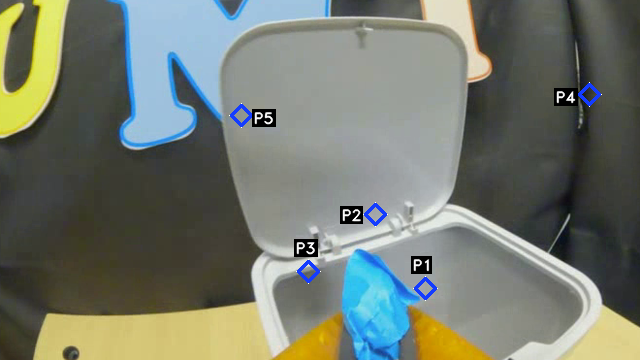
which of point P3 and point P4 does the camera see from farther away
point P4
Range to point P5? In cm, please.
roughly 21 cm
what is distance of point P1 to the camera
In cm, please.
roughly 31 cm
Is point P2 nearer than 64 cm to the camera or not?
yes
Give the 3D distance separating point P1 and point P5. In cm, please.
roughly 27 cm
